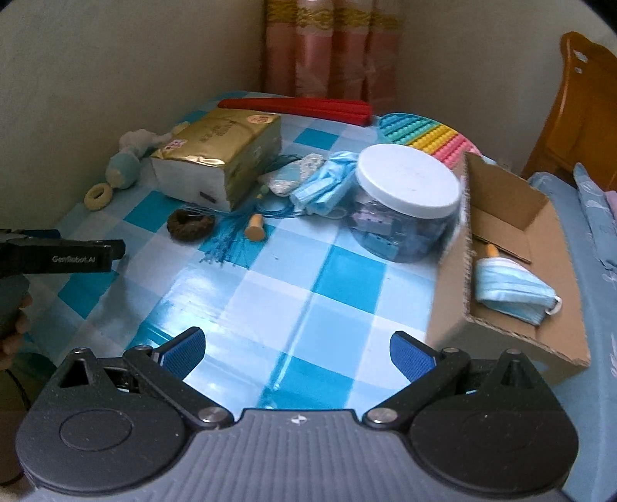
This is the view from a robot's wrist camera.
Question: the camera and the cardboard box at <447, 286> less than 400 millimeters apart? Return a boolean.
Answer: true

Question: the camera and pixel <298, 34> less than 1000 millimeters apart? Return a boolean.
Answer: true

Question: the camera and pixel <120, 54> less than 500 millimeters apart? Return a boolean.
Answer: true

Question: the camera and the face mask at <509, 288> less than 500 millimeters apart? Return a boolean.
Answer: true

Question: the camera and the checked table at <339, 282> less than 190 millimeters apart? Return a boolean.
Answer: false

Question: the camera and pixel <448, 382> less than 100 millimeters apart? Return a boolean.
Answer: true

